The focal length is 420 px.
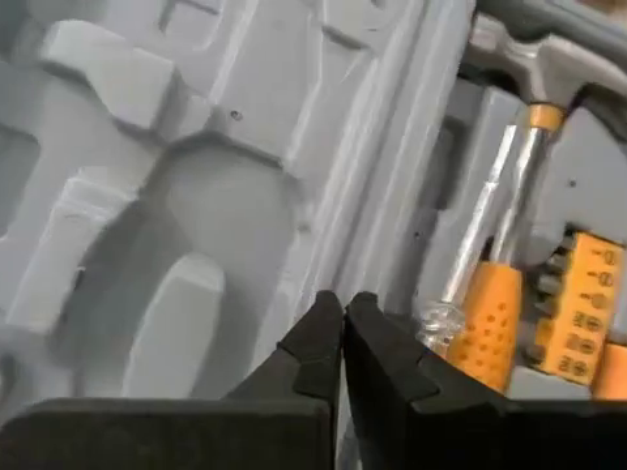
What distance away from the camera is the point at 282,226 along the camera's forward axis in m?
0.135

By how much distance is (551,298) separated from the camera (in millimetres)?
130

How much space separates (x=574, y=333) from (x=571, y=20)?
9.6 cm

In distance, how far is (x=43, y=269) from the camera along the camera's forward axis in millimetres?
118

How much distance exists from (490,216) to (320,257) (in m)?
0.053

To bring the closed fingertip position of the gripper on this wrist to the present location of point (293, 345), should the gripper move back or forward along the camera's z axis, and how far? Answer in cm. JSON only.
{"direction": "back", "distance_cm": 3.4}

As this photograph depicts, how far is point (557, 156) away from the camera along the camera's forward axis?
131 millimetres

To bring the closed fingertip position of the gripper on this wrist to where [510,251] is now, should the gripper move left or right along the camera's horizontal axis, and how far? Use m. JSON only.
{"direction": "right", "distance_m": 0.052}

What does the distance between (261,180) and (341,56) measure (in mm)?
47

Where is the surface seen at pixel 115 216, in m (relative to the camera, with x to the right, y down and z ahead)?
(-0.058, -0.006, 0.123)

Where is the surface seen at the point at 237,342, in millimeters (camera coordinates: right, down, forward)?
(-24, 34, 131)

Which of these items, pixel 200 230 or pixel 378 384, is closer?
pixel 378 384

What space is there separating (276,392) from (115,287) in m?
0.088

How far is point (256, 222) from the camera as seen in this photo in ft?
0.439

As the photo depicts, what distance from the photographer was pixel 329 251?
4.81 inches

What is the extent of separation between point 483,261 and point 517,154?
0.035 meters

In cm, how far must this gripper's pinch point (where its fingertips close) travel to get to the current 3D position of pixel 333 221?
2.8

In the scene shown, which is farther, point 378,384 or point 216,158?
point 216,158

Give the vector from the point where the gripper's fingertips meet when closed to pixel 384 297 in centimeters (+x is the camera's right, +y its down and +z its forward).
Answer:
(1.3, -0.2, 1.4)

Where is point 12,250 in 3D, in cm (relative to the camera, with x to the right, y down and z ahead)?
(-9.0, 0.4, 12.3)

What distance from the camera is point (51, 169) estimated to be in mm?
126

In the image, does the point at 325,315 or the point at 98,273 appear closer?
the point at 325,315

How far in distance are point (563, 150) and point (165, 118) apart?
0.122 metres

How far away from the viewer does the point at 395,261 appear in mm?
124

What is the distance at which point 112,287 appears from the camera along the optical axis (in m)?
0.128
